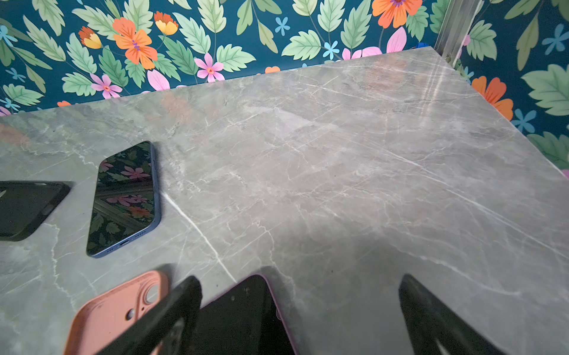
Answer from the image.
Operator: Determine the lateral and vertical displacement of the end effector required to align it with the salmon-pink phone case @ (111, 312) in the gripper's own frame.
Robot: 15.2 centimetres left; 8.3 centimetres down
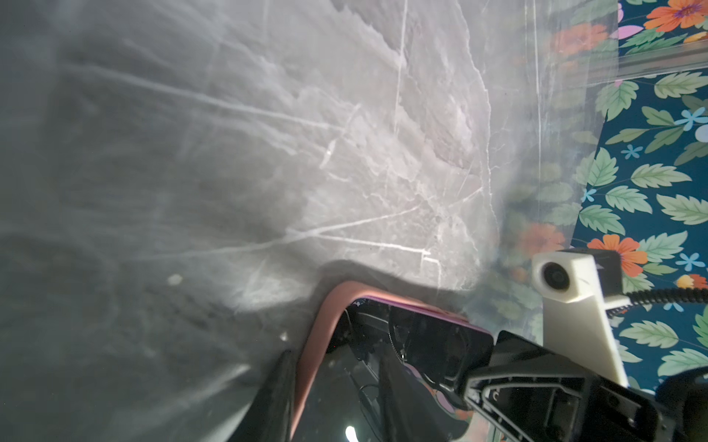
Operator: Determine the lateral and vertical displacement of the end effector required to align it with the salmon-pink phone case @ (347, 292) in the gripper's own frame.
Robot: 0.4 centimetres right; 1.8 centimetres up
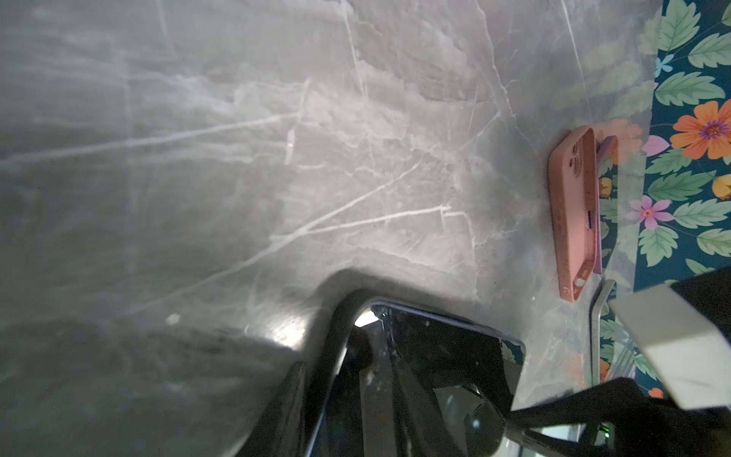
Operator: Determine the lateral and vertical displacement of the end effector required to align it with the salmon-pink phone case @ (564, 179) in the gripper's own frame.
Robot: 18.2 centimetres right; 2.8 centimetres up
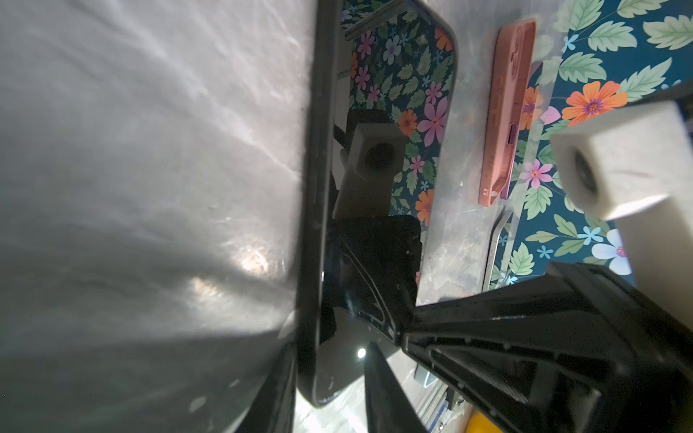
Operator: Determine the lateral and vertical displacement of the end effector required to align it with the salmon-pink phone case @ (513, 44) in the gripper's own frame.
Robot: 15.7 centimetres right; 12.0 centimetres up
